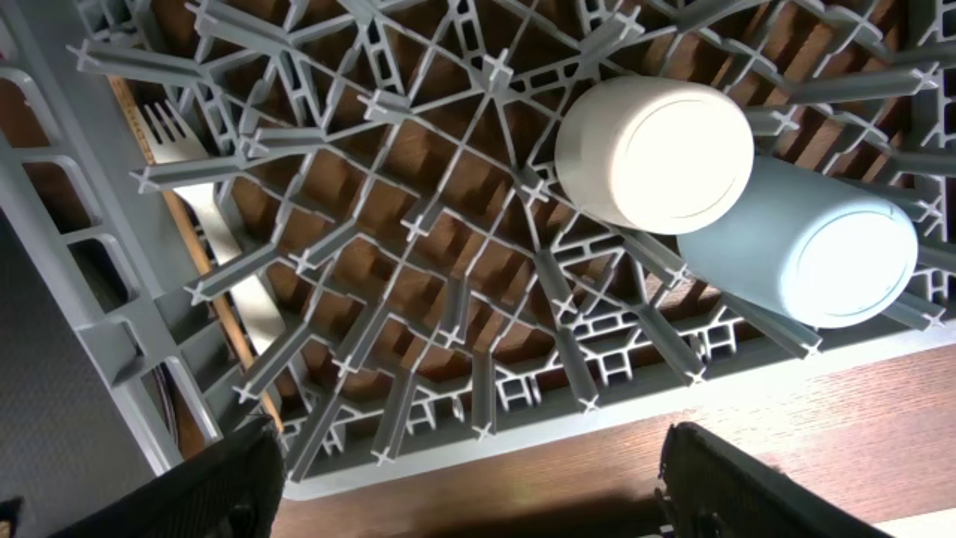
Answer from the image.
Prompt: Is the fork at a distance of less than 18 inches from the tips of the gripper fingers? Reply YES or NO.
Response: YES

